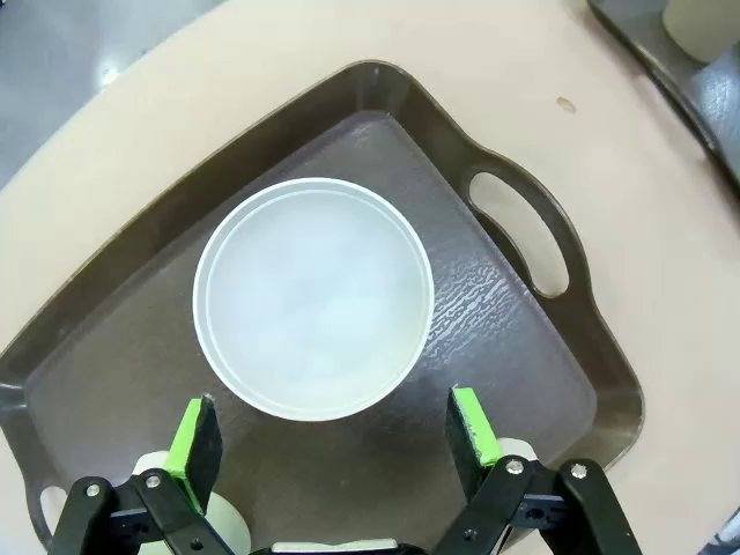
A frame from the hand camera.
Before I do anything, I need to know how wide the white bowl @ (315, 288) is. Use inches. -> My estimate is 4.4 in.
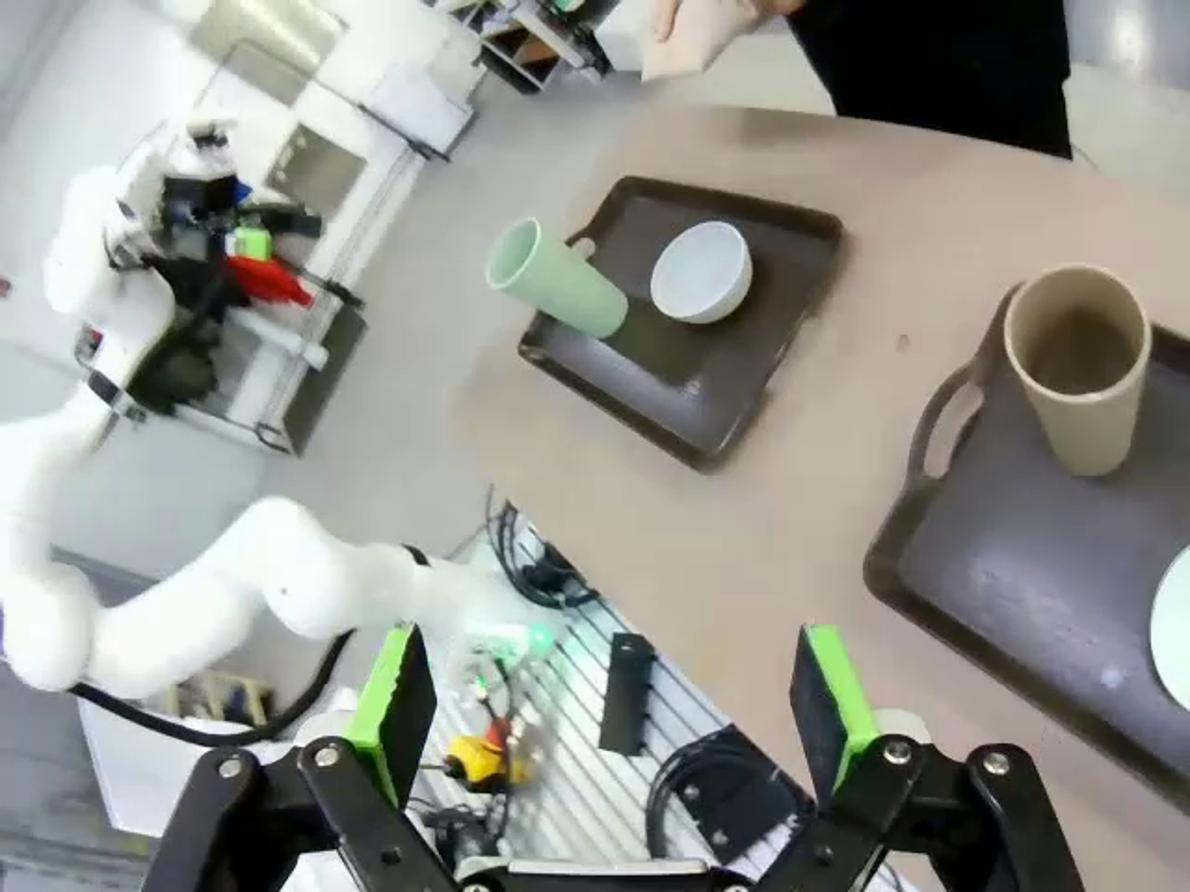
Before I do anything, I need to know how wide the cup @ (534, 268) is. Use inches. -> My estimate is 2.8 in.
